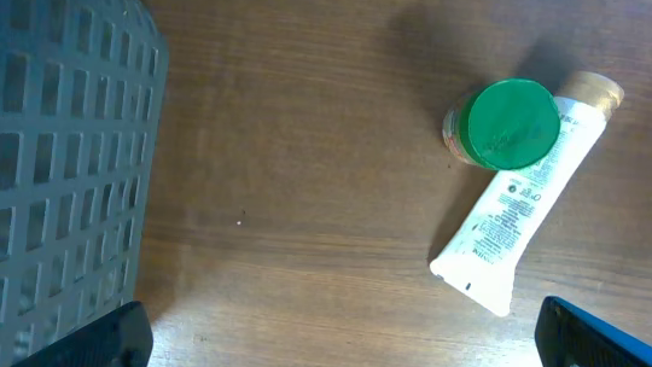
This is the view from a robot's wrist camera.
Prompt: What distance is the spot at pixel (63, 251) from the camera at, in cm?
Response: Maybe 25.5 cm.

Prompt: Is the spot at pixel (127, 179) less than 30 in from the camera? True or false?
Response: true

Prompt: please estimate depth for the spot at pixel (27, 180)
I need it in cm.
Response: The depth is 20.9 cm.

